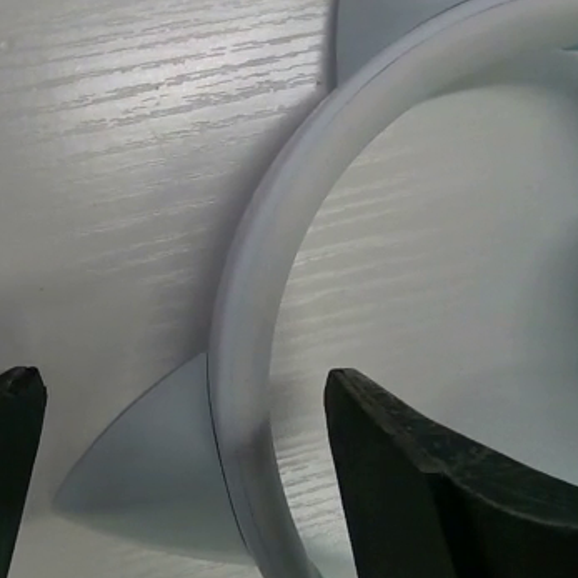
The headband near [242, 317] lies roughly 22 millimetres from the fingertips.
